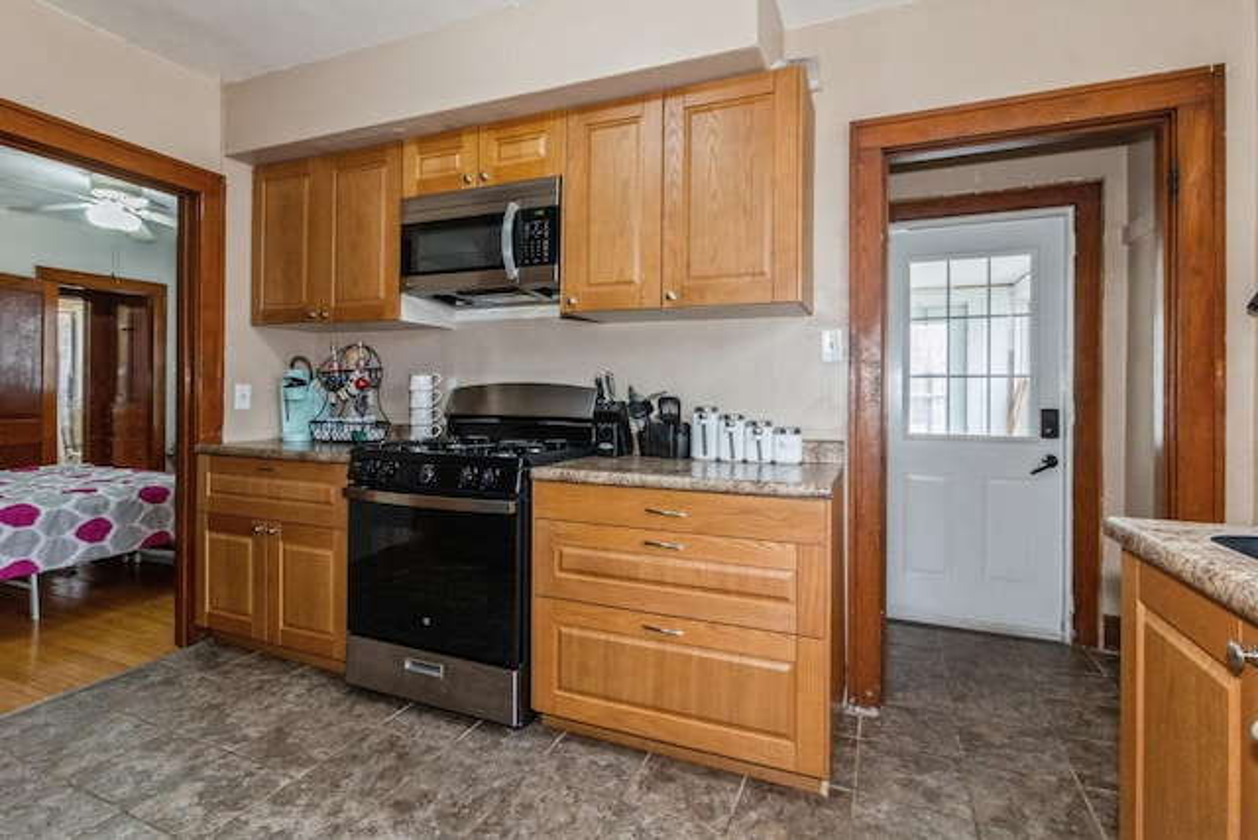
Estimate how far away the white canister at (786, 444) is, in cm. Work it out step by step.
Edge pixels: (788, 427), (788, 465)
Real span ≈ 12.8 cm
Span in the image = 465 − 427 = 38 px
Focal length ≈ 650 px
Distance = focal length × real span / span in the image = 650 × 12.8 / 38 = 218.9 cm
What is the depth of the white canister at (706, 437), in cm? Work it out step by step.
Edge pixels: (705, 406), (702, 461)
Real span ≈ 19.4 cm
Span in the image = √((705 − 702)² + (461 − 406)²) = 55 px
Distance = focal length × real span / span in the image = 650 × 19.4 / 55 = 229.3 cm
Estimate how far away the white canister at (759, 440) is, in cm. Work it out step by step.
Edge pixels: (759, 421), (759, 463)
Real span ≈ 14.6 cm
Span in the image = 463 − 421 = 42 px
Distance = focal length × real span / span in the image = 650 × 14.6 / 42 = 226.0 cm
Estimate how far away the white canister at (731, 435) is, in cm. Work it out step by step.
Edge pixels: (731, 413), (731, 462)
Real span ≈ 16.9 cm
Span in the image = 462 − 413 = 49 px
Distance = focal length × real span / span in the image = 650 × 16.9 / 49 = 224.2 cm
